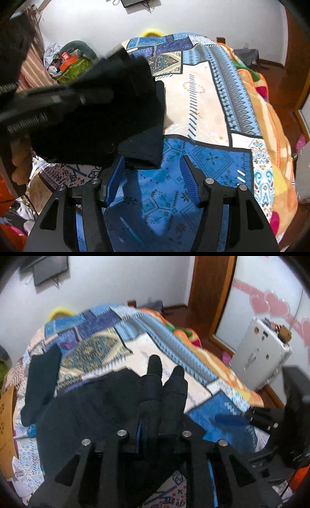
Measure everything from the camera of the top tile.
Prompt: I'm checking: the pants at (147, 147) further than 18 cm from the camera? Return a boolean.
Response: false

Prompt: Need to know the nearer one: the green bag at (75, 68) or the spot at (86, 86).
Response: the spot at (86, 86)

